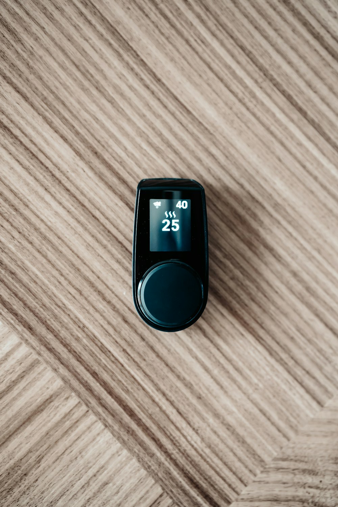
1. Camera distance of the digital display screen? Answer in a sentence.
From where the picture was taken, the digital display screen is about 214 millimeters away.
2. So how far away from us is the glossy black housing in this picture? Tell me briefly.
The depth of the glossy black housing is 214 millimeters.
3. camera to the circular dial knob at (170, 294) distance pls
Answer in a sentence.
The estimated depth of the circular dial knob at (170, 294) from the camera is 213 millimeters.
4. Between the black electronic device at (170, 252) and the glossy black housing at (161, 257), what's the distance? Answer in a sentence.
Measured point to point, the black electronic device at (170, 252) and the glossy black housing at (161, 257) are 6 millimeters apart.
5. what is distance of the spot at (7, 175) to the camera
Answer in a sentence.
The picture puts the spot at (7, 175) at a depth of 227 millimeters.
6. how far between the spot at (238, 165) and the circular dial knob at (170, 294)
Answer in a sentence.
From the spot at (238, 165) to the circular dial knob at (170, 294) it is 83 millimeters.
7. If you stretched a string from the digital display screen at (170, 225) straight to the spot at (95, 134), how long would it be? Answer in a sentence.
The vector from the digital display screen at (170, 225) to the spot at (95, 134) has a length of 68 millimeters.
